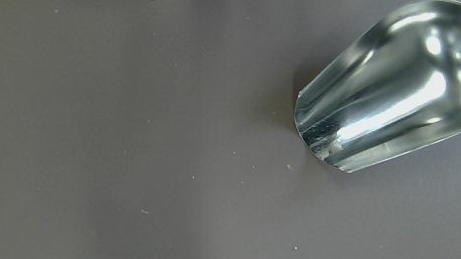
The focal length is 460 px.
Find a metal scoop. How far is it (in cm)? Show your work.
Pixel: (422, 76)
Edges: (395, 11), (441, 140)
Apparent size = sqrt((441 - 395)**2 + (140 - 11)**2) = 137 px
Real size ~ 9.8 cm
Distance = focal length * real size / apparent size = 460 * 9.8 / 137 = 32.9 cm
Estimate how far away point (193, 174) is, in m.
0.360
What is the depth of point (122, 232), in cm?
36.1
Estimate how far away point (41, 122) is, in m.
0.367
